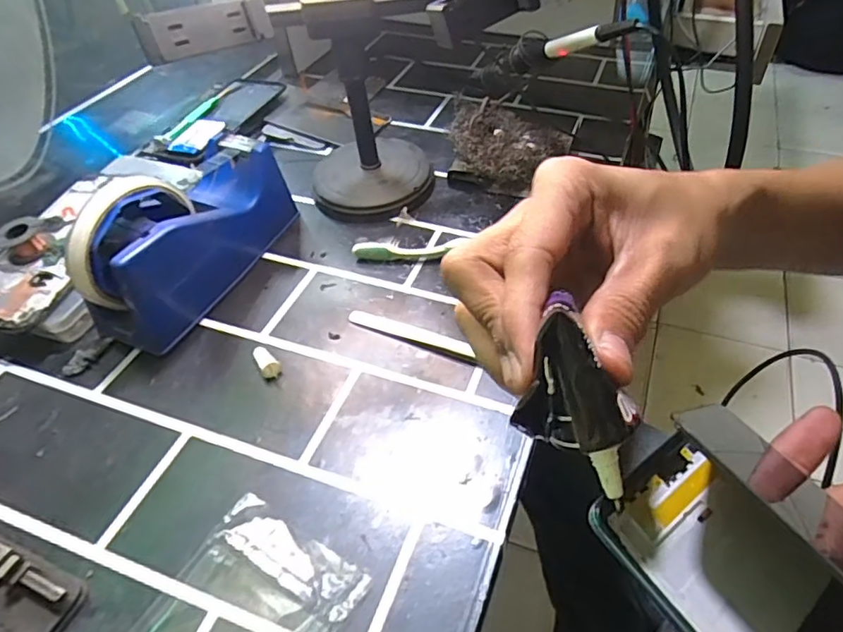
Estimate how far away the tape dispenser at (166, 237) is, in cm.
39.2
